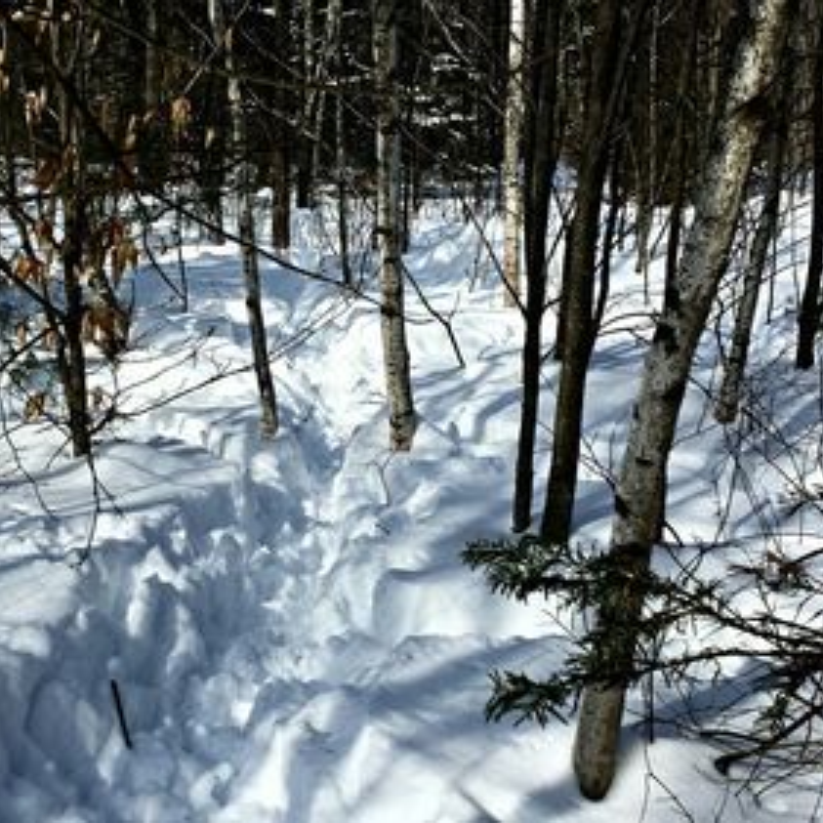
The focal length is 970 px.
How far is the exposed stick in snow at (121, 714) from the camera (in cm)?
409.4
